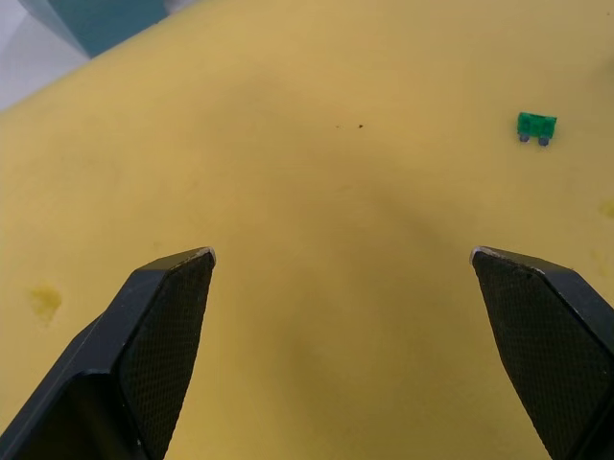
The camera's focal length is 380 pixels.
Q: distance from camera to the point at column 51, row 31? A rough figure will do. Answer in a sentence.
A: Judging by eye, the point at column 51, row 31 is 14 in from the camera.
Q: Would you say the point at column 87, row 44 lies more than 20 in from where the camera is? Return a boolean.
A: false
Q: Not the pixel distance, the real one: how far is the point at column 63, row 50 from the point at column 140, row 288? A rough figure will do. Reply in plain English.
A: Straight-line distance, the point at column 63, row 50 to the point at column 140, row 288: 15 in.
